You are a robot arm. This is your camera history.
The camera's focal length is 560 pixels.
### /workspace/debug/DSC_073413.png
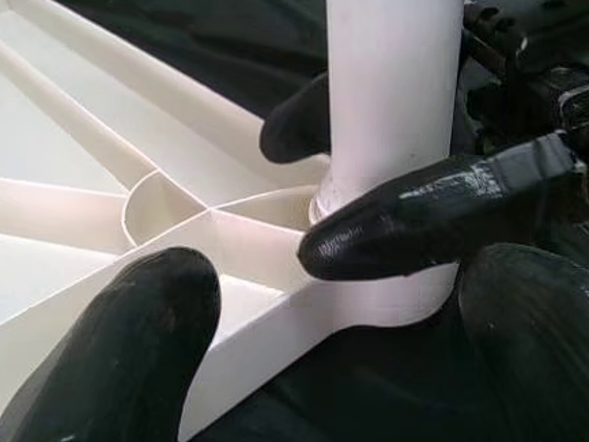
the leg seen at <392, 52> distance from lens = 125 millimetres
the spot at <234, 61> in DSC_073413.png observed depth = 347 millimetres
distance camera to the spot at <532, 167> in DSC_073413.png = 121 millimetres
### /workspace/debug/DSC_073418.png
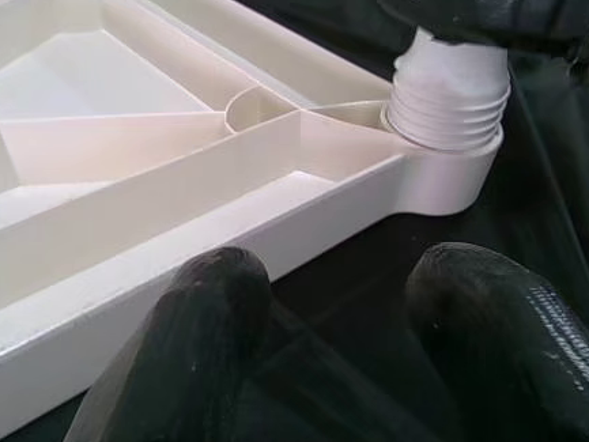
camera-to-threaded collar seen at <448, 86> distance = 195 millimetres
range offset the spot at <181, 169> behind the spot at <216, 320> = 117 millimetres
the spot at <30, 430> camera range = 150 millimetres
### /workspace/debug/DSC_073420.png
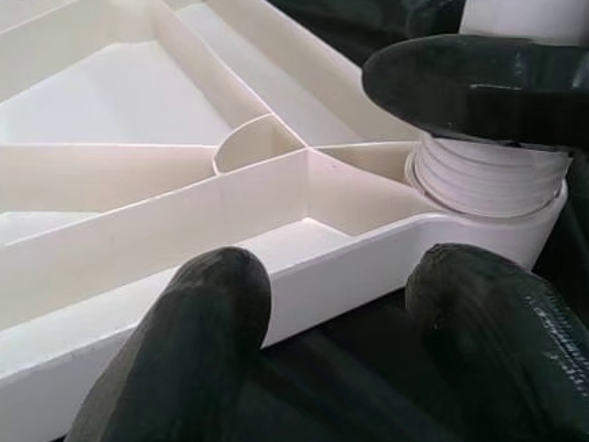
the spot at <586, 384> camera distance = 56 millimetres
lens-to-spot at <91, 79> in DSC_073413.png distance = 308 millimetres
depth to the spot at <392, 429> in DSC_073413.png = 151 millimetres
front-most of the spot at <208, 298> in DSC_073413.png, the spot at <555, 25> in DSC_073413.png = the spot at <208, 298> in DSC_073413.png
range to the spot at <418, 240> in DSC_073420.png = 125 millimetres
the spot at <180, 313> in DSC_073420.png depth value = 68 millimetres
